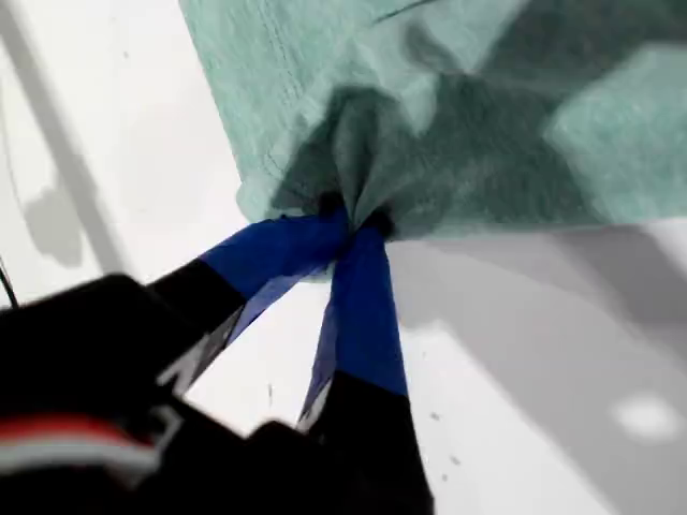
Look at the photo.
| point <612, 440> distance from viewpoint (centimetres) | 12.4 |
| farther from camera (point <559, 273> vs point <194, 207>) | point <194, 207> |
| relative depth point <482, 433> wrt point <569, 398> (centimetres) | 2.1 |
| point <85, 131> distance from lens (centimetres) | 22.9 |
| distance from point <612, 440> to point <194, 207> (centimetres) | 15.2 |
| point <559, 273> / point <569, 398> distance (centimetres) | 3.2 |
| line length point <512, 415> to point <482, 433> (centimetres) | 1.3 |
